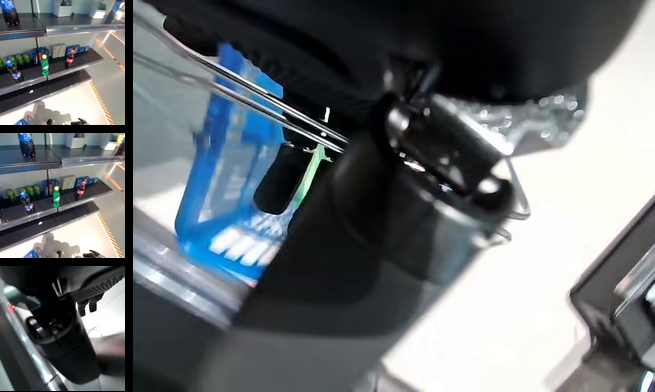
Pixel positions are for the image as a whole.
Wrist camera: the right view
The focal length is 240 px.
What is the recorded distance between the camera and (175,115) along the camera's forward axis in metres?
0.42

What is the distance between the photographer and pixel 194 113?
42.6cm

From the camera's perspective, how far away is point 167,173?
439 millimetres

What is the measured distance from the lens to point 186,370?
0.39 meters

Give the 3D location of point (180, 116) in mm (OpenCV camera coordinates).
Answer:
(-372, -156, 422)

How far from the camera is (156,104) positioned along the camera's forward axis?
0.41 metres

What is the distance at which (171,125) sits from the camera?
0.42 m

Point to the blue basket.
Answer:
(231,197)

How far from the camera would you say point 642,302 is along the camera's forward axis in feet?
2.23

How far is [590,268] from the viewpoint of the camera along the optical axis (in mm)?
782

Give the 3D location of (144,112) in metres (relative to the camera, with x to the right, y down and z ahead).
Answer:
(-0.423, -0.159, 0.407)
